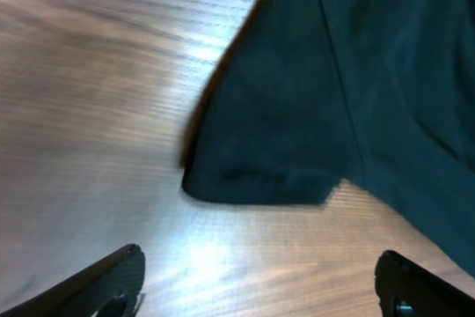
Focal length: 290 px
Operator: Figure out the distance from the fingertips to the black garment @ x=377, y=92.
Robot: about 16.2 cm
